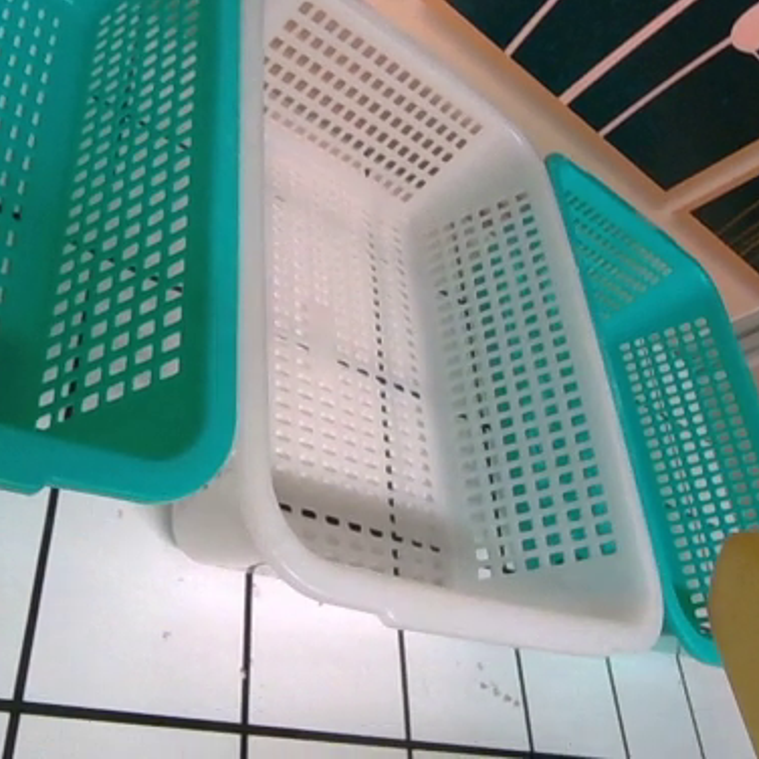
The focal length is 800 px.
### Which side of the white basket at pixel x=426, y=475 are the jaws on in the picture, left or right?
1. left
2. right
1.

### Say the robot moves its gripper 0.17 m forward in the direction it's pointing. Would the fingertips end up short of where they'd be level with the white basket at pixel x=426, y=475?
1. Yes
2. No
1.

